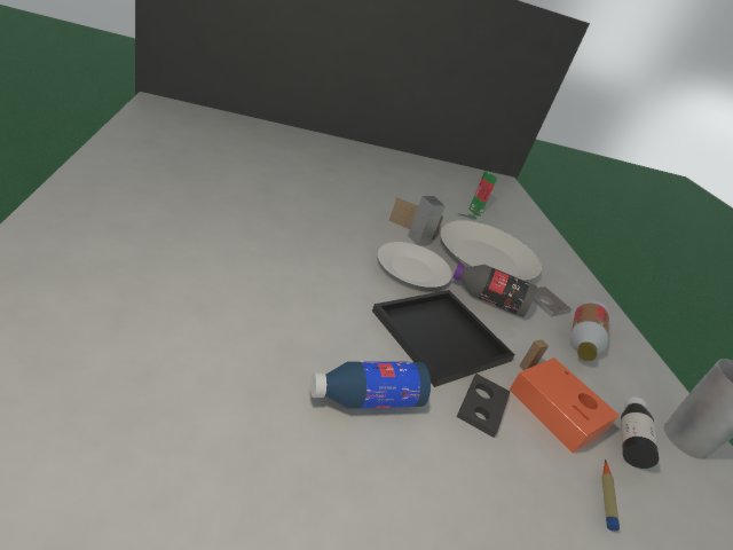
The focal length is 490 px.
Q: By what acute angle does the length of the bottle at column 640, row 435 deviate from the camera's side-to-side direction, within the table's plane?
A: Approximately 66°.
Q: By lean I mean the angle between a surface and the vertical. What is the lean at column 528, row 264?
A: Approximately 53°.
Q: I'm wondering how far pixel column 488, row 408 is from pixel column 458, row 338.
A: Approximately 6.0 inches.
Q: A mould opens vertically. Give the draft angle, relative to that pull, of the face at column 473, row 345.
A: Approximately 90°.
